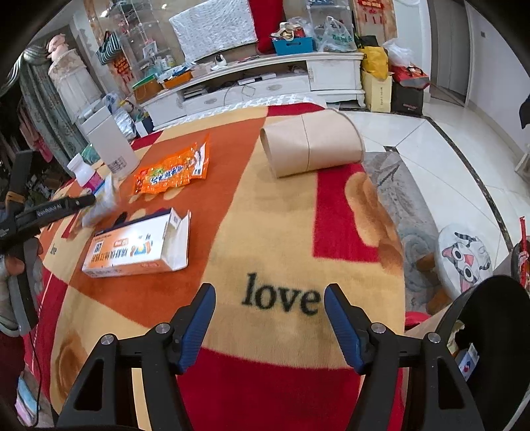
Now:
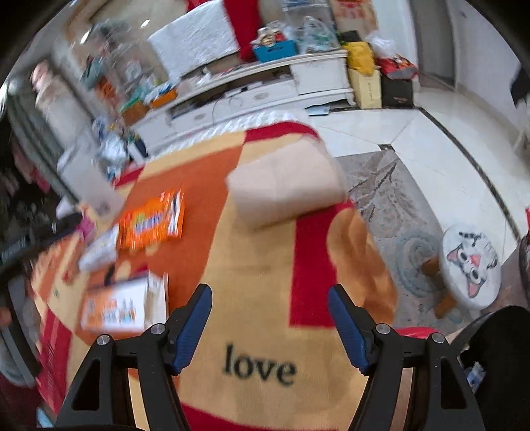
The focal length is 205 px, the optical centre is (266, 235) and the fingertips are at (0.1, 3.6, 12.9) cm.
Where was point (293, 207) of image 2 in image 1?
[318, 159]
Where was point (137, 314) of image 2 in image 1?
[154, 246]
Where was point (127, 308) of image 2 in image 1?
[142, 243]
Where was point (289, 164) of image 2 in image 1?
[318, 124]
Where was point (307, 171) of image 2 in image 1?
[333, 131]
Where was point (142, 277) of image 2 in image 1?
[161, 214]
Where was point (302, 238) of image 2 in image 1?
[323, 186]
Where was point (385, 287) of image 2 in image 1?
[395, 238]
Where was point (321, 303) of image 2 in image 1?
[342, 239]
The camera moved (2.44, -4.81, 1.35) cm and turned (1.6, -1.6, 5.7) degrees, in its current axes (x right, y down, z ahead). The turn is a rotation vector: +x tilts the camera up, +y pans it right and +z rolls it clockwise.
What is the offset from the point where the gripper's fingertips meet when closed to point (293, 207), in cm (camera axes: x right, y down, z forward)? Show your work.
In image 1: (318, 159)
Lens distortion: too large to triangulate
Depth ≈ 15.7 cm
Right of the camera = (x − centre x) × depth / focal length = (293 − 266) × 15.7 / 205 = 2.1 cm
Down from the camera = (y − centre y) × depth / focal length = (207 − 235) × 15.7 / 205 = -2.1 cm
Offset = (right, down, depth) − fingertips = (2.1, -2.1, 15.7) − (0.1, 3.6, 12.9) = (2.0, -5.7, 2.8) cm
Between the fingers? no
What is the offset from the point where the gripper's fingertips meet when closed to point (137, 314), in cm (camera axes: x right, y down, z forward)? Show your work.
In image 1: (154, 246)
Lens distortion: too large to triangulate
Depth ≈ 14.6 cm
Right of the camera ≈ -11.5 cm
Down from the camera ≈ 6.9 cm
Offset = (right, down, depth) − fingertips = (-11.5, 6.9, 14.6) − (0.1, 3.6, 12.9) = (-11.6, 3.3, 1.7) cm
Between the fingers? no
